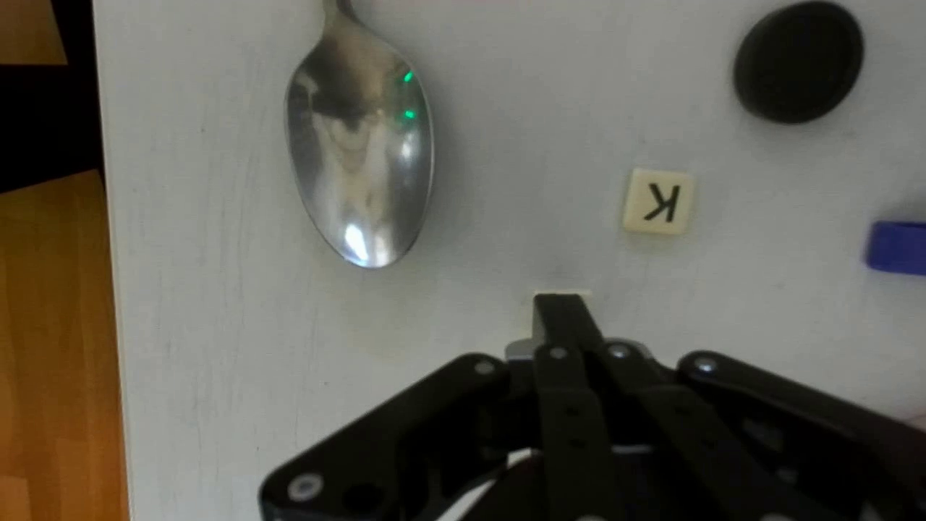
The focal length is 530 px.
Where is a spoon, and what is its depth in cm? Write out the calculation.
Pixel: (362, 145)
Opposite edges: (287, 134), (432, 134)
Span in the image = 432 - 287 = 145 px
Real span ≈ 3.9 cm
Distance = focal length · real span / span in the image = 530 · 3.9 / 145 = 14.3 cm
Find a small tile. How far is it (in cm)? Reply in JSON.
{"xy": [563, 292], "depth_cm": 17.2}
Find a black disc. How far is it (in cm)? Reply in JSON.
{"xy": [799, 61], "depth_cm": 14.3}
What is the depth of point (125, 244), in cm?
16.8
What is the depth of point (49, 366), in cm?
88.3
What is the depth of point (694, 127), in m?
0.154
